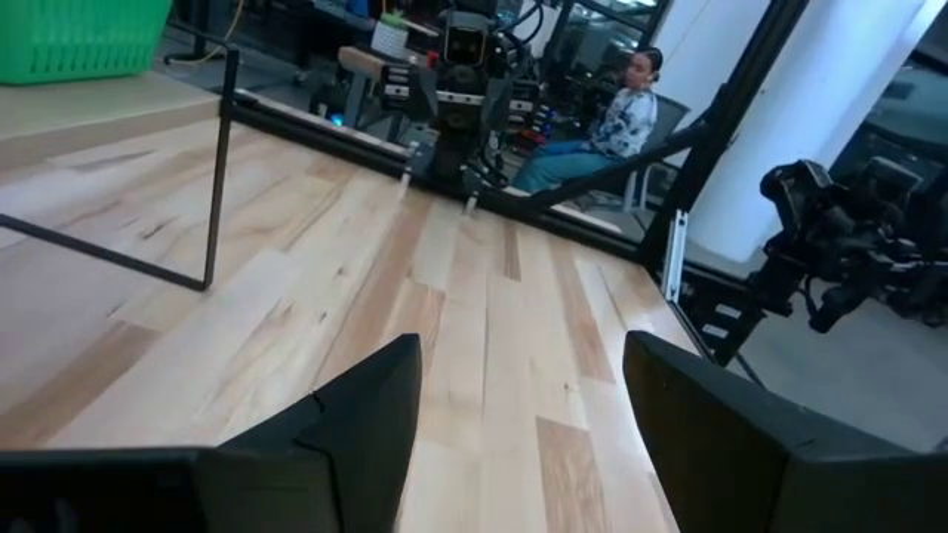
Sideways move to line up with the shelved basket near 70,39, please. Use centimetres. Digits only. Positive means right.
-20
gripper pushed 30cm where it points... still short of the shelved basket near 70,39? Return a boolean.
False
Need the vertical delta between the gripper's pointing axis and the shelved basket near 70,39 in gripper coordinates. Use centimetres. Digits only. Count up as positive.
+8
